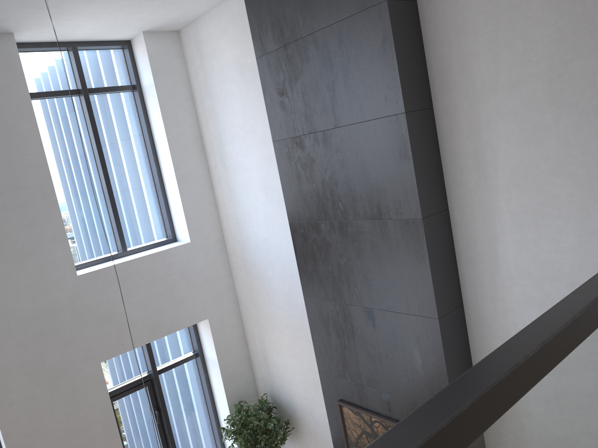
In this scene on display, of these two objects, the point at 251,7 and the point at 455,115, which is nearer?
the point at 455,115

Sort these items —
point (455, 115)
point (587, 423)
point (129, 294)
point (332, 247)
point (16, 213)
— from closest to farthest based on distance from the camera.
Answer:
point (587, 423) → point (455, 115) → point (332, 247) → point (16, 213) → point (129, 294)

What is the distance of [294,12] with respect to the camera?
4031 millimetres

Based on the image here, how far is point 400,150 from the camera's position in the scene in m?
3.58

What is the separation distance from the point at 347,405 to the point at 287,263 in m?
1.56

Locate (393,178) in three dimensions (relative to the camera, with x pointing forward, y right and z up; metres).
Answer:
(3.69, 0.67, 0.32)

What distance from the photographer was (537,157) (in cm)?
320

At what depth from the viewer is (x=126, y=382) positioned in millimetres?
6015

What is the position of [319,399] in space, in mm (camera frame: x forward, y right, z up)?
(5625, 219, -1912)

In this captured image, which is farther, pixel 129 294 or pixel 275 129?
pixel 129 294

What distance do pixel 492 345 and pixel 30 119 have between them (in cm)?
458

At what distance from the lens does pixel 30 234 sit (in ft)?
16.3

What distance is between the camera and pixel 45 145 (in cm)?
549

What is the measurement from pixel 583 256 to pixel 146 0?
4155mm

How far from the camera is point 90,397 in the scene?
531 centimetres

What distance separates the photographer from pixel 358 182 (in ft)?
13.0

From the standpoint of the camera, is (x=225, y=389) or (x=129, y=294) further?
(x=225, y=389)

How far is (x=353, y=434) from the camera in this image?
15.6 ft

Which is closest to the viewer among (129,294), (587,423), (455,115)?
(587,423)

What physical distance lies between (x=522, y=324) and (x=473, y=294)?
1.30 ft

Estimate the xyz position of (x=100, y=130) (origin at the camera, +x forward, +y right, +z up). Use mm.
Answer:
(5854, -2248, 1053)

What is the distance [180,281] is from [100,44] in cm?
279

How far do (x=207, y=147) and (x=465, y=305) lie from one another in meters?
3.58
